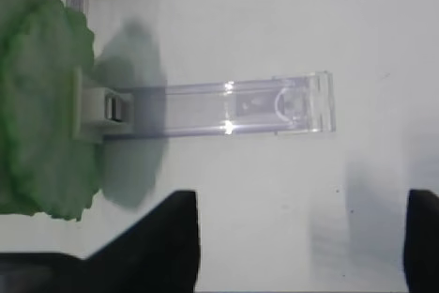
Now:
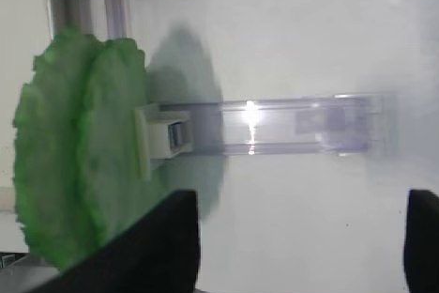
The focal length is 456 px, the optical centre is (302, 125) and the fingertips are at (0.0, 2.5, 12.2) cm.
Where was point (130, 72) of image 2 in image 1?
[76, 39]
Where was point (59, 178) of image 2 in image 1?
out of view
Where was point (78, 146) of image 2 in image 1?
[5, 58]
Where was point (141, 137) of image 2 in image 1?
[75, 96]
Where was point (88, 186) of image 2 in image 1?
[9, 98]
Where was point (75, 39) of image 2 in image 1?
out of view
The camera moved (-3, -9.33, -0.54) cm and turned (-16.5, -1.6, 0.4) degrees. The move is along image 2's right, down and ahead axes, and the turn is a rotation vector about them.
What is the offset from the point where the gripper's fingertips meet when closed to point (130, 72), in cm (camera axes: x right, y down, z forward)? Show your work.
In image 1: (76, 39)
Lens distortion: small
With the camera's turn undone = (76, 39) rotated by (16.5, 1.6, -0.4) degrees = (68, -105)
Parallax in y = -105 - 72 = -177 px
Pixels from centre = -105 - 125 = -230 px
Depth = (focal length × move down - pixels from centre × move ahead) / parallax = (456 × (-9.33) - (-230) × (-0.54)) / (-177) = (-4254.48 - 124.2) / (-177) = -4378.68 / (-177) = 24.7 cm
Right of the camera = (x - centre x) × depth / focal length = (130 - 302) × 24.7 / 456 = -9.3 cm
Down from the camera = (y - centre y) × depth / focal length = (72 - 125) × 24.7 / 456 = -2.9 cm
Offset = (right, down, depth) - fingertips = (-9.3, -2.9, 24.7) - (0.0, 2.5, 12.2) = (-9.3, -5.4, 12.5) cm
Would the fingertips close on that exact spot? no
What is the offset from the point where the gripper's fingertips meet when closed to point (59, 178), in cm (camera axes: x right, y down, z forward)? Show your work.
In image 1: out of view, so can't triangulate
Depth by eye ≈ 18.7 cm
Right of the camera ≈ -9.8 cm
Down from the camera ≈ 2.1 cm
Offset = (right, down, depth) - fingertips = (-9.8, 2.1, 18.7) - (0.0, 2.5, 12.2) = (-9.8, -0.4, 6.5) cm
Would the fingertips close on that exact spot? no
